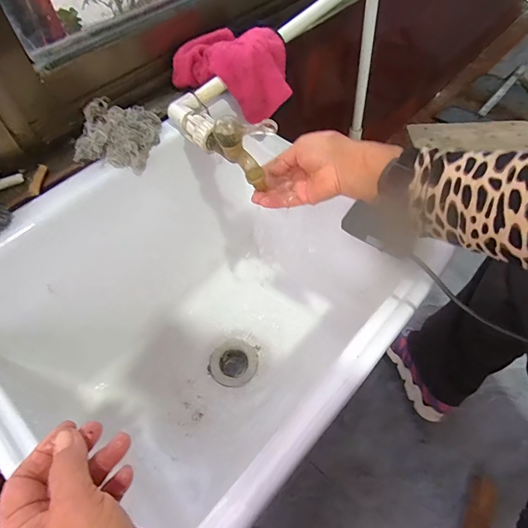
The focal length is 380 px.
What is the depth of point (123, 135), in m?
0.463
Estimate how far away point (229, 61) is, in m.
0.511
